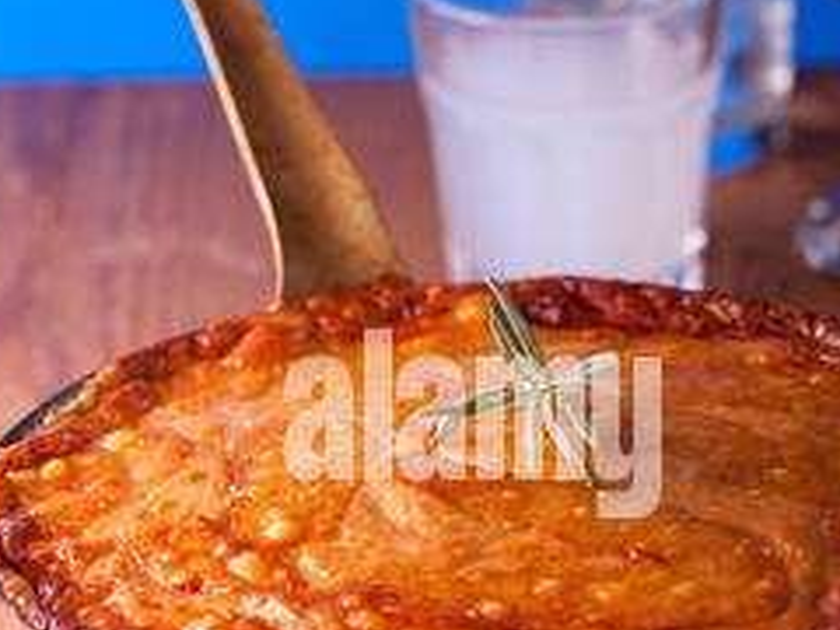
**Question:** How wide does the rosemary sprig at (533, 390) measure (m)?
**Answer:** About 0.047m.

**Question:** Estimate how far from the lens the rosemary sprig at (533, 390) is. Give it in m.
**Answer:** The camera is 0.909m from the rosemary sprig at (533, 390).

